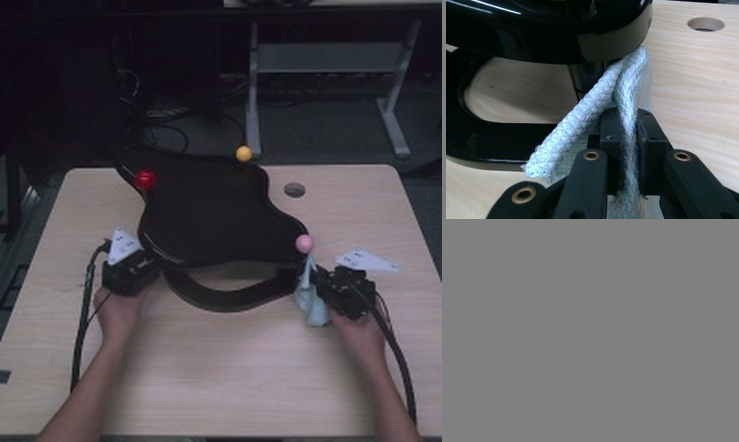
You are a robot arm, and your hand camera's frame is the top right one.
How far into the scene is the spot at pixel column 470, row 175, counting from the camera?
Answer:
roughly 16.3 cm
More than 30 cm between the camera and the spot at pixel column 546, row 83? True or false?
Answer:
false
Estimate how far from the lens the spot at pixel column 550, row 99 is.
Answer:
roughly 21.3 cm
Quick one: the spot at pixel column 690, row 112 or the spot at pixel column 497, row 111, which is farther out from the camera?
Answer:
the spot at pixel column 497, row 111
